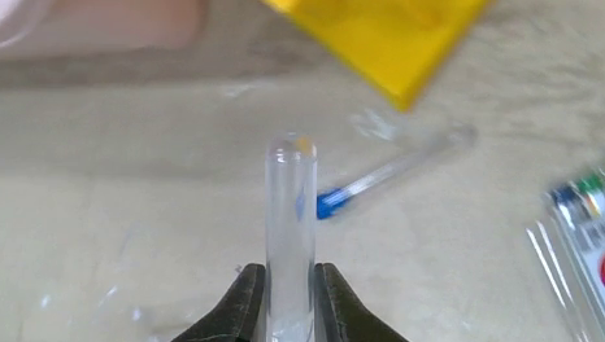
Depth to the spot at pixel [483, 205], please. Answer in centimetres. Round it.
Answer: 27
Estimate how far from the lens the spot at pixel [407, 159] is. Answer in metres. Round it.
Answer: 0.28
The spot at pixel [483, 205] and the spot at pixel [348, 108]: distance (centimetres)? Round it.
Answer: 8
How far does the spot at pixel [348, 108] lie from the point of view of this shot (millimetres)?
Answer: 290
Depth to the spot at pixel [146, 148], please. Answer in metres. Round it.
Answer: 0.33
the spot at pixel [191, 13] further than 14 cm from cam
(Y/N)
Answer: Y
